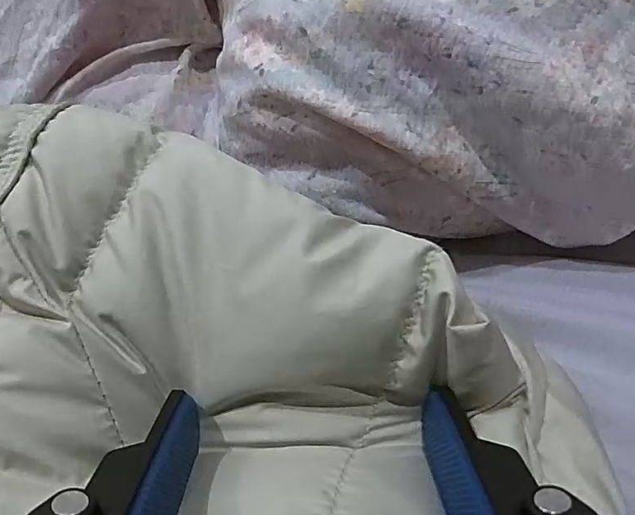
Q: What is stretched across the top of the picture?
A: Rumpled floral-patterned bedding
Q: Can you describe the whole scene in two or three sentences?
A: A pale, cream-coloured quilted garment fills much of the lower part of the view, with two black and blue gripper fingers over it. Behind it lies rumpled fabric with a faded pinkish floral pattern, and a plain pale sheet shows at the right.
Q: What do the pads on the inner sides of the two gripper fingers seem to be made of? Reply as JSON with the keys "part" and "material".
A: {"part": "gripper finger pads", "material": "rubber or soft plastic"}
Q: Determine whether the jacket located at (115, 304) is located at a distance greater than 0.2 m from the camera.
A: No
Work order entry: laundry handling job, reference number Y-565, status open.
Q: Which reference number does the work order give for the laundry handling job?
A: The work order gives the reference number Y-565.
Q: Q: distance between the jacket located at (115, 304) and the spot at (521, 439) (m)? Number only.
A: 0.101
